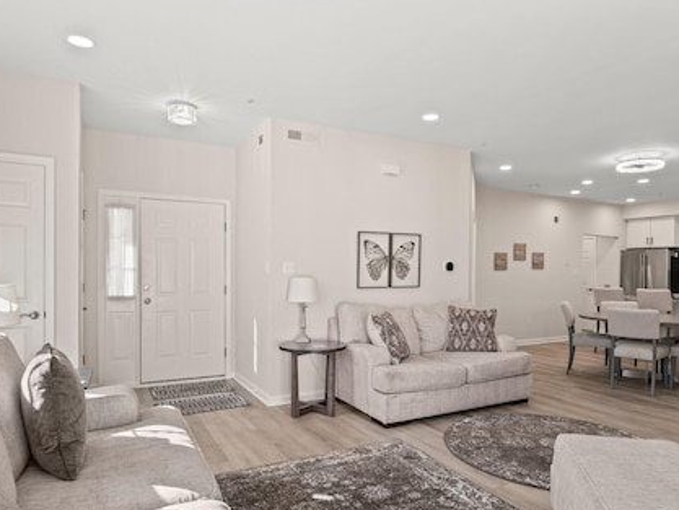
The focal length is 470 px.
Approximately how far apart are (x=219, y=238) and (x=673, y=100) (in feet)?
15.3

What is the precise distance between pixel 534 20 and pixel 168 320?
4482 millimetres

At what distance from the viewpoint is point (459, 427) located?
3.70 m

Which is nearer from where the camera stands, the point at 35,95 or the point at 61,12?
the point at 61,12

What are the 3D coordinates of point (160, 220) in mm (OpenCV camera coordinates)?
(-1932, -358, 5330)

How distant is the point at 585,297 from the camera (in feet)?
30.0

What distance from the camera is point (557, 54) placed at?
318cm

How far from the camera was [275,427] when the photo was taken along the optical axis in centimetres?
381

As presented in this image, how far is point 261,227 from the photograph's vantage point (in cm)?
473

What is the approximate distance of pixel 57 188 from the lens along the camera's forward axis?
3.82 m

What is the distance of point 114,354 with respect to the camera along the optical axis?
16.7 feet

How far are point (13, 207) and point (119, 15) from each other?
1761 millimetres

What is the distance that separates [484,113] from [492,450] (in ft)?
9.56

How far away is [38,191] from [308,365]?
263 centimetres

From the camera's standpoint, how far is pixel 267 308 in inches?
179

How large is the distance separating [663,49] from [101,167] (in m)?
5.03

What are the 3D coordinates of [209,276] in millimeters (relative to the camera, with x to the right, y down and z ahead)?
(-1482, 257, 5567)

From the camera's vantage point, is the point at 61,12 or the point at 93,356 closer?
the point at 61,12

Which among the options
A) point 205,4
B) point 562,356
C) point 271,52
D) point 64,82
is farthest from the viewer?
point 562,356

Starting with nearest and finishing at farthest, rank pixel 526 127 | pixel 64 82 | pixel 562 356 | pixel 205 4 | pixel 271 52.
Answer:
pixel 205 4
pixel 271 52
pixel 64 82
pixel 526 127
pixel 562 356

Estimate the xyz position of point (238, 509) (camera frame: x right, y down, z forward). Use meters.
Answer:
(-0.52, 1.32, 2.44)

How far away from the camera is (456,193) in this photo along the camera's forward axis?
5571 mm

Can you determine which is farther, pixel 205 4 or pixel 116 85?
pixel 116 85
